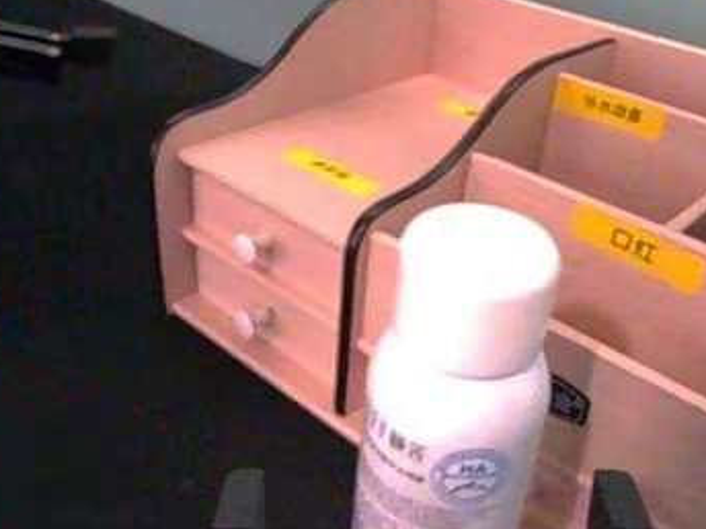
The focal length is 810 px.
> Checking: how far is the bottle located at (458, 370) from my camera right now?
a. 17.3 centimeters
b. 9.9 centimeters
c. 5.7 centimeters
a
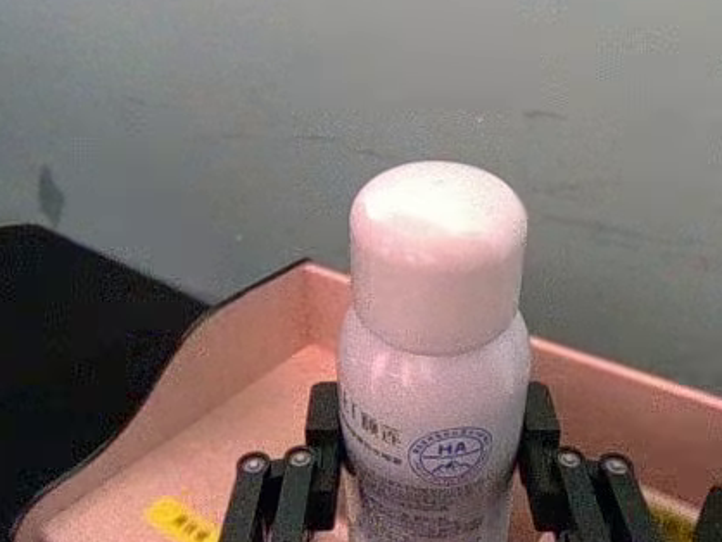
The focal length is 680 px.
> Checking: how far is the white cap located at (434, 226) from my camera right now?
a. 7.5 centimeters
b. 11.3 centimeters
b
